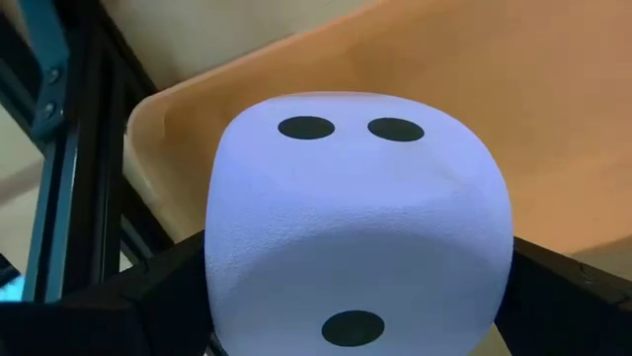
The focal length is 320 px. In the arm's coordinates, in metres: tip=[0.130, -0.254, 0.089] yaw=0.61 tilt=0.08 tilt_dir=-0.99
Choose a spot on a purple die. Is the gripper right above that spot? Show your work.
Purple die: at (360, 227)
Going straight down, the gripper lands at: (348, 236)
Offset right in the picture ≈ 0.000 m
Offset up in the picture ≈ 0.024 m
Picture right, in the arm's axes = (cos(yaw), sin(yaw)) = (cos(0.61), sin(0.61)) = (0.820, 0.573)
Picture up, in the arm's axes = (-sin(yaw), cos(yaw)) = (-0.573, 0.820)
Move = offset right * picture right + offset up * picture up = 0.000 * (0.820, 0.573) + 0.024 * (-0.573, 0.820) = (-0.014, 0.020) m
Goal = tip + move = (0.130, -0.254) + (-0.014, 0.020) = (0.116, -0.234) m
Length of the move = sqrt((-0.014)^2 + 0.020^2) = 0.024 m
Lined up (within 0.02 m)? 0.024 >= 0.02, so no
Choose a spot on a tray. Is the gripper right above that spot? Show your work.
Tray: at (553, 118)
Going straight down, the gripper lands at: (348, 236)
Offset right in the picture ≈ 0.117 m
Offset up in the picture ≈ 0.022 m
Picture right, in the arm's axes = (cos(yaw), sin(yaw)) = (cos(0.61), sin(0.61)) = (0.820, 0.573)
Picture up, in the arm's axes = (-sin(yaw), cos(yaw)) = (-0.573, 0.820)
Move = offset right * picture right + offset up * picture up = 0.117 * (0.820, 0.573) + 0.022 * (-0.573, 0.820) = (0.083, 0.085) m
Goal = tip + move = (0.130, -0.254) + (0.083, 0.085) = (0.213, -0.169) m
Length of the move = sqrt(0.083^2 + 0.085^2) = 0.119 m
Lined up (within 0.02 m)? 0.119 >= 0.02, so no
